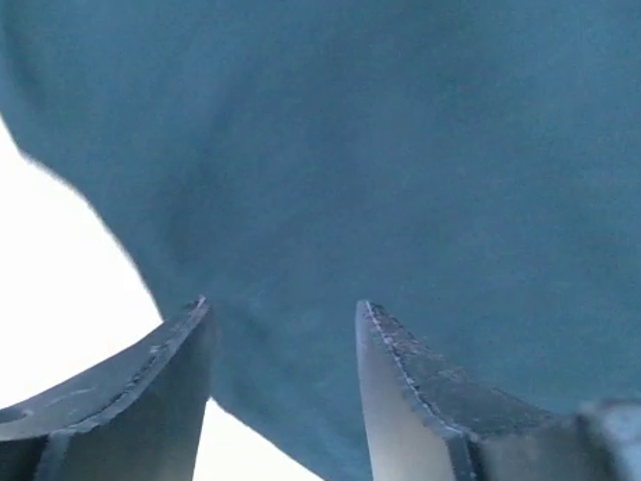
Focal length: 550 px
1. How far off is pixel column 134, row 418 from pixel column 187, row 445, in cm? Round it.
4 cm
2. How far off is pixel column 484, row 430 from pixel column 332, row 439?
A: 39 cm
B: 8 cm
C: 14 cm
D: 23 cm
D
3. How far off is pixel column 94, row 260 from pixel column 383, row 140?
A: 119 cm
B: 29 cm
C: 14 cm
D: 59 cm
C
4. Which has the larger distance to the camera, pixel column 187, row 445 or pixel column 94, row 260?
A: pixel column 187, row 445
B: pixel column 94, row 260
B
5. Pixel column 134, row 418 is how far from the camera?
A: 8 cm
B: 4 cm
A
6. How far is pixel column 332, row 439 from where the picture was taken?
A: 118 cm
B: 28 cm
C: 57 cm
B
